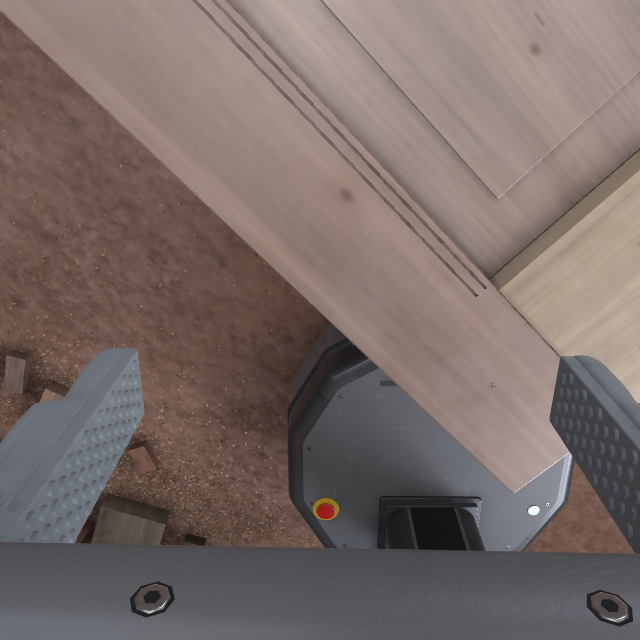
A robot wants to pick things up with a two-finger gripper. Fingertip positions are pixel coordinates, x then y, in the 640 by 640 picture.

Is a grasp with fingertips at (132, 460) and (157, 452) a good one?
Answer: Yes

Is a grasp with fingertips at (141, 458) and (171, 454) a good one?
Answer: No

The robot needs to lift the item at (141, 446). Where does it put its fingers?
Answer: [[126, 459], [163, 454]]

